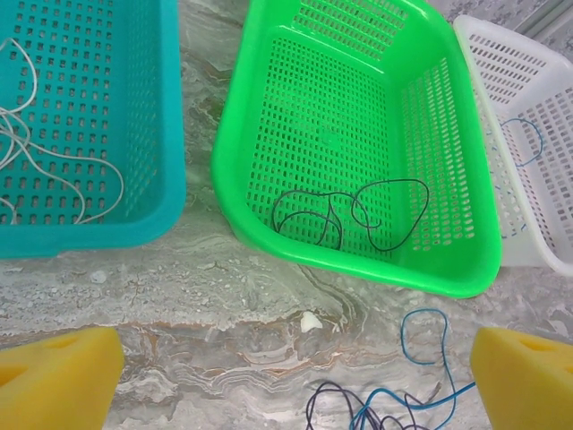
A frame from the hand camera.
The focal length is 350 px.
Less than 600 millimetres between the lens and the spot at pixel [187, 150]? Answer yes or no. Yes.
Would you say the spot at pixel [94, 60] lies more than 200 millimetres from where the camera is? Answer yes or no. Yes.
Tell me the distance from the camera to the spot at pixel [260, 290]. Report lengths in millimeters. Answer in a sentence. The distance between the lens and the spot at pixel [260, 290] is 312 millimetres.
